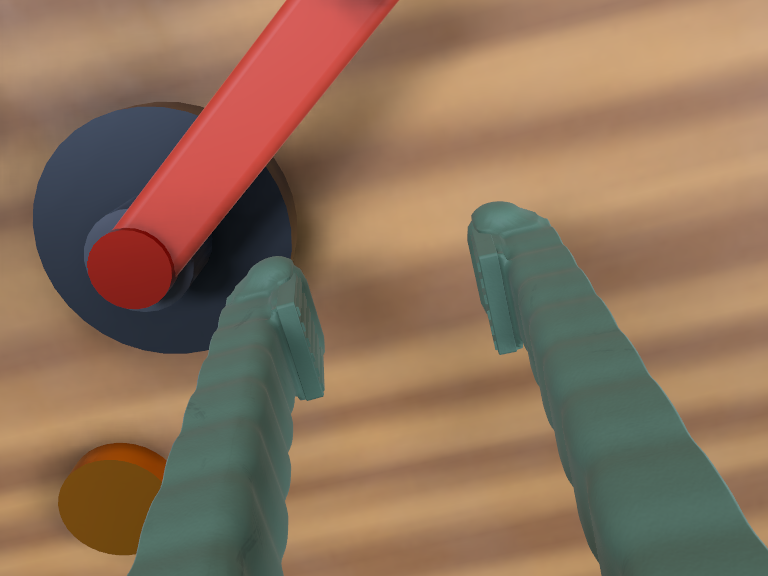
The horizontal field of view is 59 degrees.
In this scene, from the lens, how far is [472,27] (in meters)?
0.26

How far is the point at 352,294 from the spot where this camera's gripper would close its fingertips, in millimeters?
66

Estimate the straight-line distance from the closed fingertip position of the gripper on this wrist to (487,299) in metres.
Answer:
0.04

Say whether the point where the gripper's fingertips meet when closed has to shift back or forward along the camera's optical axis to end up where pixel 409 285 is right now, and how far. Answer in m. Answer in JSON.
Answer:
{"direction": "forward", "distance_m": 0.063}

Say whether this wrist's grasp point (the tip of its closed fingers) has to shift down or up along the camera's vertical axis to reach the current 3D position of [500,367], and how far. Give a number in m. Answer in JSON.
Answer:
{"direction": "down", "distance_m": 0.036}

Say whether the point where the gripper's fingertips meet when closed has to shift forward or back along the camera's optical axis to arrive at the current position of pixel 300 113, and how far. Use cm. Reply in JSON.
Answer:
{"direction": "back", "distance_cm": 1.9}

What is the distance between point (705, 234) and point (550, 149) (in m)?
0.08

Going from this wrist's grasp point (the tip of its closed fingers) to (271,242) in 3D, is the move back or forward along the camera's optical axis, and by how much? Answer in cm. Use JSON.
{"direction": "forward", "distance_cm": 3.2}

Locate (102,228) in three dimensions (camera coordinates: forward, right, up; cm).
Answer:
(23.2, -9.7, 2.0)

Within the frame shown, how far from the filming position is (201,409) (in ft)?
0.49

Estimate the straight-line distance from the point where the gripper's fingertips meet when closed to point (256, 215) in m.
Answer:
0.07

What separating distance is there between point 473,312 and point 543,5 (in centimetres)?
12.8

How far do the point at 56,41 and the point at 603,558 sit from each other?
263 millimetres

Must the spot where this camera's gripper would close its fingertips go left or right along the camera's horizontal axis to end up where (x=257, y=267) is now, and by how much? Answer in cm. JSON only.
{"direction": "left", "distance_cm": 4.6}

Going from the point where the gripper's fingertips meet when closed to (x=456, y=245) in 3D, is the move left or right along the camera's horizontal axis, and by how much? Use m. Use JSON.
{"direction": "right", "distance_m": 0.028}

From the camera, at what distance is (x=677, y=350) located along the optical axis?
0.31 m

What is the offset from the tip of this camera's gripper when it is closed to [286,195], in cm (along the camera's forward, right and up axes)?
(3.5, -4.2, 3.8)

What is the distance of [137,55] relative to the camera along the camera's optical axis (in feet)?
0.86

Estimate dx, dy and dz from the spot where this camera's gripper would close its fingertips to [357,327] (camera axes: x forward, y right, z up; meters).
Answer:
(0.069, -0.015, -0.017)

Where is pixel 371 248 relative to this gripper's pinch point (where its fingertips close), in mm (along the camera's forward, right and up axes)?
(57, -9, 18)
